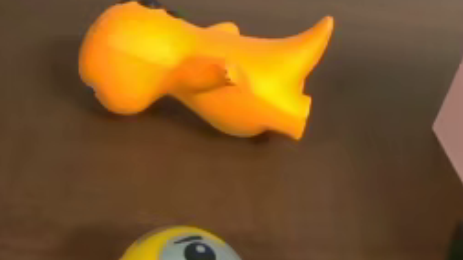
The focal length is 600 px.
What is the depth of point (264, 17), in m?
0.49
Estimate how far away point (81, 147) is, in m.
0.35
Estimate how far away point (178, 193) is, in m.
0.32
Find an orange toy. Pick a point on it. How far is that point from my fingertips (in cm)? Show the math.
Where the fingertips would meet: pixel (162, 253), depth ≈ 9.5 cm
Orange toy: pixel (233, 75), depth ≈ 32.4 cm
Ahead = object depth - fingertip depth = 32.4 - 9.5 = 22.9 cm
Right of the fingertips ≈ 3.6 cm
Down from the fingertips ≈ -1.6 cm
Total distance = √(ahead² + right² + down²) = √(22.9² + 3.6² + (-1.6)²) = 23.2 cm
